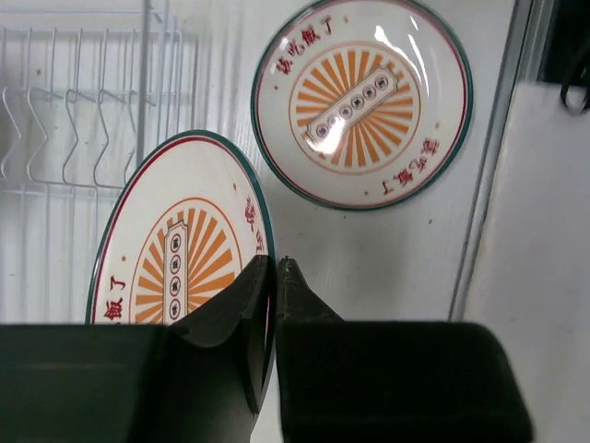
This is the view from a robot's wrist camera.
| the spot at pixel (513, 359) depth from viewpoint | 34.2 centimetres. |
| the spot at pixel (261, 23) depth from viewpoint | 36.0 centimetres. |
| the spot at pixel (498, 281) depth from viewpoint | 33.9 centimetres. |
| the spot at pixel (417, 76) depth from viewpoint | 33.1 centimetres. |
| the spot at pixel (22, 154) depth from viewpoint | 41.1 centimetres. |
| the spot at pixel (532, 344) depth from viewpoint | 33.9 centimetres. |
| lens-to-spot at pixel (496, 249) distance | 33.7 centimetres. |
